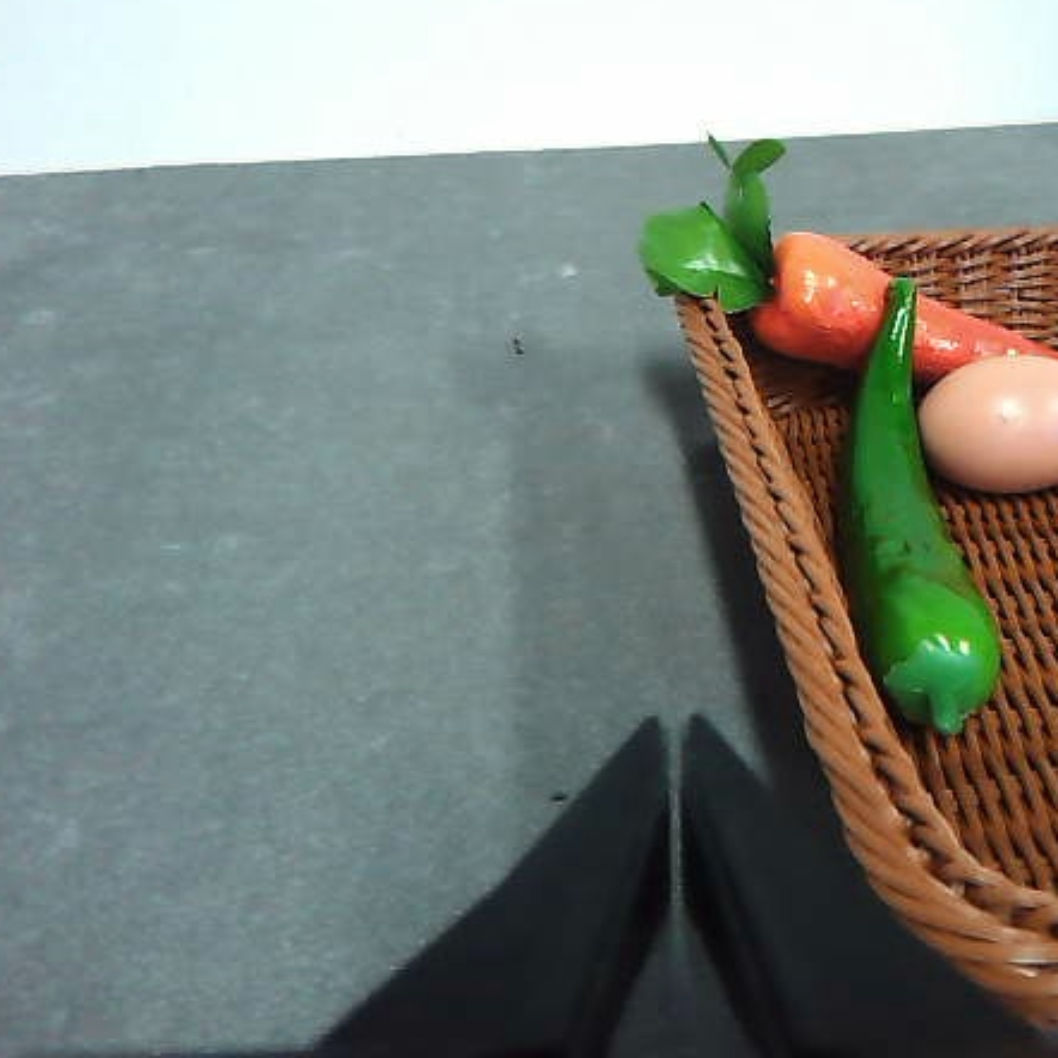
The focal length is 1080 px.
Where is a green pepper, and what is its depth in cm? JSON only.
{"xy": [927, 628], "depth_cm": 25.1}
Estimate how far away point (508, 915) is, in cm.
8.1
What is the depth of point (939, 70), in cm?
75.7
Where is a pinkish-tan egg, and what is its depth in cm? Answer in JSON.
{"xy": [1011, 422], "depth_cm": 33.6}
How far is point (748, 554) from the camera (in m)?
0.354
